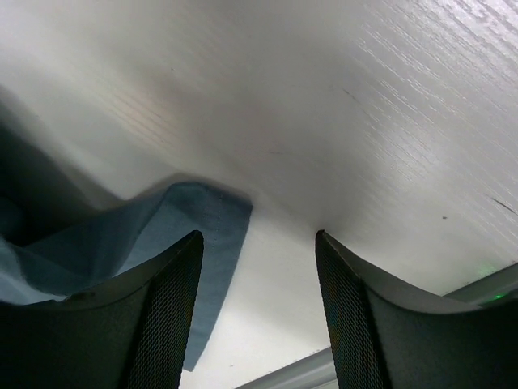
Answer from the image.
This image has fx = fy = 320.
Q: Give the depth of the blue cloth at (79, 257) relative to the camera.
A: 0.157 meters.
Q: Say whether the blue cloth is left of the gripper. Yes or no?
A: Yes.
